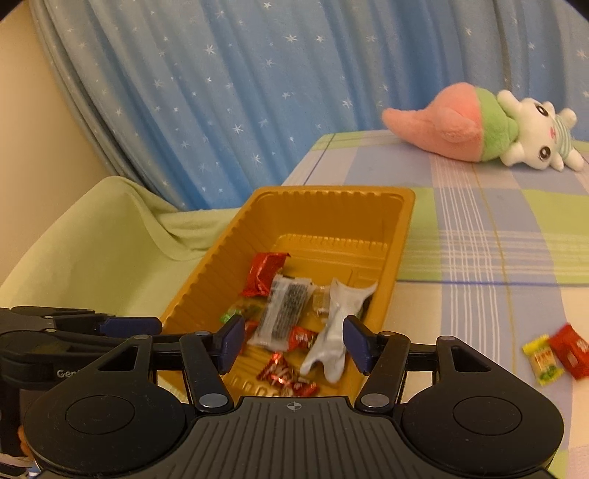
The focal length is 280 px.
Operator: Find the distance between the plush toy and the camera. Answer in meters.
Robot: 0.307
Operator: How much is the width of the red candy packet at (267, 265)? Answer in meters.
Robot: 0.030
Operator: What distance separates the red candy packet at (267, 265) from the camera? Answer in meters.
Robot: 0.317
Operator: Length of the red candy packet at (267, 265)? Answer in meters.
Robot: 0.059
